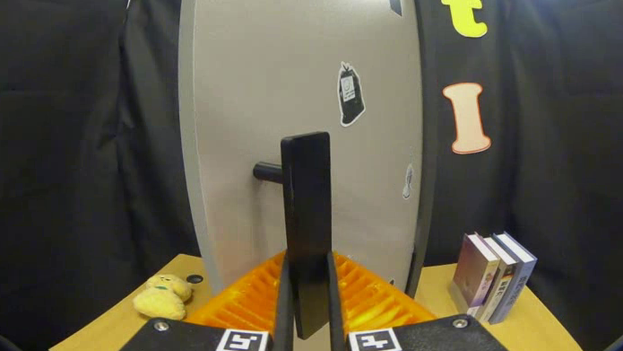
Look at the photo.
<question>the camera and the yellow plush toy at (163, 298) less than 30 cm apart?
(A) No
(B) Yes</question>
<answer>(B) Yes</answer>
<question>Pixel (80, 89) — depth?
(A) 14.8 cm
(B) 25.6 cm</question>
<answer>(B) 25.6 cm</answer>
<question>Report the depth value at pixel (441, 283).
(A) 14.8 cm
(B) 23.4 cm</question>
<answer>(B) 23.4 cm</answer>
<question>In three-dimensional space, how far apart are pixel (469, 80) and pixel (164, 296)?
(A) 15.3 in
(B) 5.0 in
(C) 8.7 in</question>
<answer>(A) 15.3 in</answer>
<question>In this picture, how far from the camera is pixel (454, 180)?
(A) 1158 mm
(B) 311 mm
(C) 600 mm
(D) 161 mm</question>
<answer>(B) 311 mm</answer>
